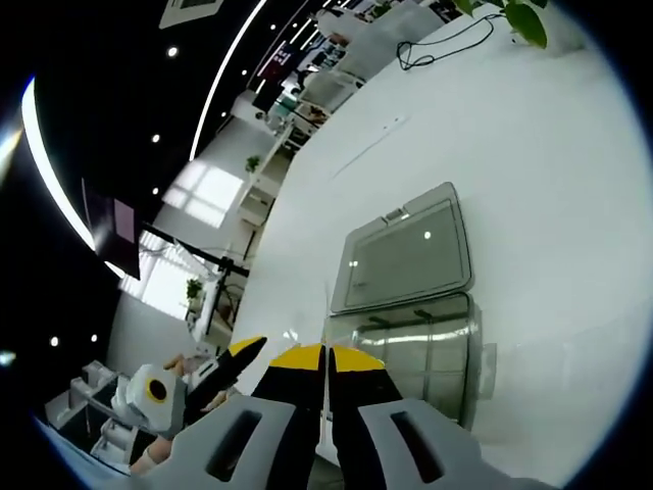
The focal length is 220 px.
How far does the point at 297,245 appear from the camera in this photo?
20.93 inches

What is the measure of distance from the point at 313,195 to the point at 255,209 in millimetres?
4482

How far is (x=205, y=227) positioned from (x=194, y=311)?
2.265 m

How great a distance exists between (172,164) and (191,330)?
3.760 m

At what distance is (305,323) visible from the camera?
35.4cm

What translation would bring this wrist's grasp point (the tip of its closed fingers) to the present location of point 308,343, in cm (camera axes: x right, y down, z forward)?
(-3.4, 8.9, 19.7)

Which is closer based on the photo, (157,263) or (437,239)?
(437,239)

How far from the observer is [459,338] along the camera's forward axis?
0.148m

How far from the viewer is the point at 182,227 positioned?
160.67 inches

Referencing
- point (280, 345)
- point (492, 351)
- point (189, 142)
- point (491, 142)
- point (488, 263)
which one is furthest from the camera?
point (189, 142)

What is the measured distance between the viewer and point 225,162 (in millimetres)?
4933

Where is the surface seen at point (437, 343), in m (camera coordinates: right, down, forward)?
(0.099, 0.085, 0.164)

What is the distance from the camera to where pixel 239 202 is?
15.995 ft

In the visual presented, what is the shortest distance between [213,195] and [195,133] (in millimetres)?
1699

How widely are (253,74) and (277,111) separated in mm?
2445

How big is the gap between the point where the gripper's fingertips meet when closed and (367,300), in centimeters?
10.5

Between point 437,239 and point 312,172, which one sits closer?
point 437,239

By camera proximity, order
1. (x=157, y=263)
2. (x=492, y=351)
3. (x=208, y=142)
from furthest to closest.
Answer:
(x=208, y=142) > (x=157, y=263) > (x=492, y=351)

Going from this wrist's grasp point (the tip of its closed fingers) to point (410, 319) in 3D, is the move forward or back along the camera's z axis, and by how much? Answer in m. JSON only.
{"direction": "forward", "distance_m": 0.067}

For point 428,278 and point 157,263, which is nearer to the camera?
point 428,278

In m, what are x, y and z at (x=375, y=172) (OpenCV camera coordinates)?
(0.090, -0.144, 0.377)

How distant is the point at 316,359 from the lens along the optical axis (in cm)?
9.3

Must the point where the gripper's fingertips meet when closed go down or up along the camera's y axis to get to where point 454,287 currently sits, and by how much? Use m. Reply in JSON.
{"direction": "up", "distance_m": 0.033}

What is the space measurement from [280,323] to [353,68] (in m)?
1.792

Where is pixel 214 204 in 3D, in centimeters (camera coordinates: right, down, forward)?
(-269.9, -107.6, 460.0)

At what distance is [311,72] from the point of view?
151.8cm

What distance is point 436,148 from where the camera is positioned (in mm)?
265
